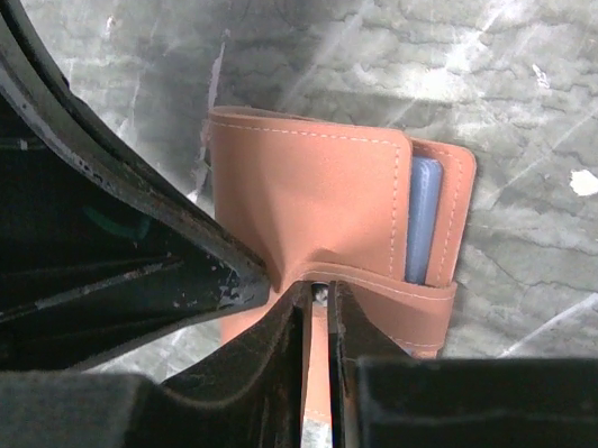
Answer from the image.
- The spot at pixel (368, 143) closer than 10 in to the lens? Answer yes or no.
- yes
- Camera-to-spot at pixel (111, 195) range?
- The depth is 4.7 in.
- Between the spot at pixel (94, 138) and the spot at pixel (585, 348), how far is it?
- My estimate is 5.8 in.
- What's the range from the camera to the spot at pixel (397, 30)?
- 5.2 in from the camera.
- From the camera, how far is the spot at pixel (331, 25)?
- The spot at pixel (331, 25) sits about 5.6 in away.
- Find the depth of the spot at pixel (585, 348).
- Approximately 5.4 in.
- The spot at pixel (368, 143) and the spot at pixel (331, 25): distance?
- Around 1.5 in.
